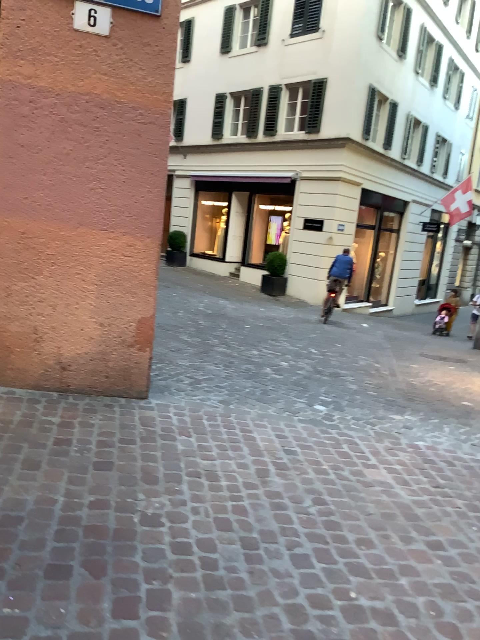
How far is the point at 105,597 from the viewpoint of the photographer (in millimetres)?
1698

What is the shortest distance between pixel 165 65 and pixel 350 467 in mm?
2573

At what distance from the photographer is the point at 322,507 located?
98.3 inches

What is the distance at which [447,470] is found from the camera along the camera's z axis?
3.15m

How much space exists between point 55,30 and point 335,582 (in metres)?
3.10

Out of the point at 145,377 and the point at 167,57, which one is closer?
the point at 167,57

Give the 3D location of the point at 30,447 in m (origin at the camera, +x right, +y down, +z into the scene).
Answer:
(-1.01, 0.65, 2.57)

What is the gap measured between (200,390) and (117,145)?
181cm

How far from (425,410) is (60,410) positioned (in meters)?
2.91

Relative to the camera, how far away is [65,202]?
3.18 meters

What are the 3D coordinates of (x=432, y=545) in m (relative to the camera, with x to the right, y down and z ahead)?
(0.85, 1.01, 2.32)

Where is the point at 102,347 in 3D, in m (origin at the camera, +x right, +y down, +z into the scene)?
(-0.87, 0.22, 3.40)

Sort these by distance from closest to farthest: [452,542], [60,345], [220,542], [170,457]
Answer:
[220,542] → [452,542] → [170,457] → [60,345]

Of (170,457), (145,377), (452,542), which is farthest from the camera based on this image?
(145,377)

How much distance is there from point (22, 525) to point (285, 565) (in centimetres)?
100

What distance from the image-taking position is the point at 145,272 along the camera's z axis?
3.38 m

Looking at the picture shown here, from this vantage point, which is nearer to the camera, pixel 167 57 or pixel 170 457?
pixel 170 457

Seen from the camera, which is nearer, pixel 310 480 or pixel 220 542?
pixel 220 542

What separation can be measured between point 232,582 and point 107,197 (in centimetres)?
229

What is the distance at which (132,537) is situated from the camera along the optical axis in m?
2.02

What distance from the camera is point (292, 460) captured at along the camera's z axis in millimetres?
2965

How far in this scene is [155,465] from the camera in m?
2.61

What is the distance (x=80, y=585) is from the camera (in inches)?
68.1
